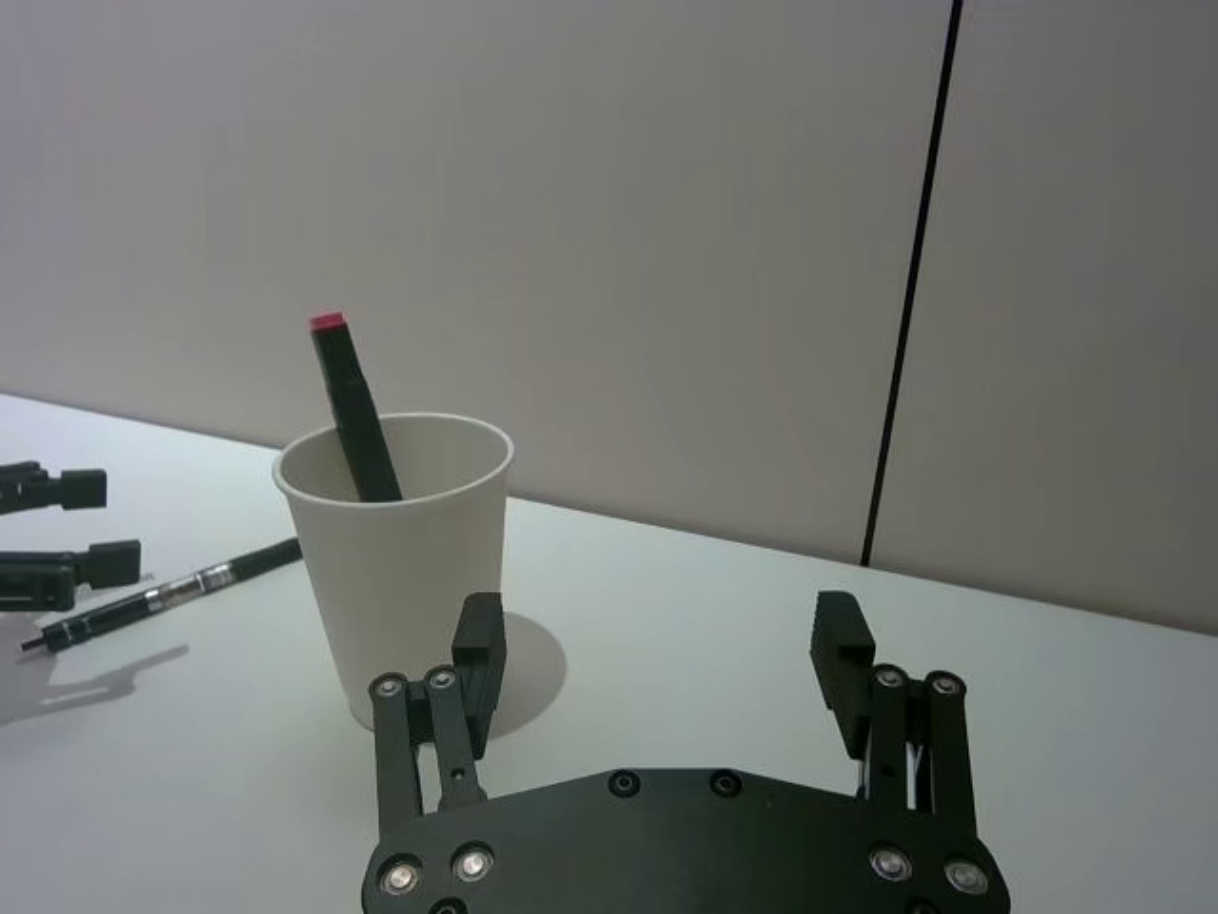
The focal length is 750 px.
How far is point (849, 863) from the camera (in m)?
0.104
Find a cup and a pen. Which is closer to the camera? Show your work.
Cup: at (394, 566), depth: about 25.5 cm
Pen: at (111, 617), depth: about 36.1 cm
Depths: 25.5 < 36.1
Closer to the camera: cup
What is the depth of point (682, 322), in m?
0.419
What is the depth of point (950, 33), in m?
0.325
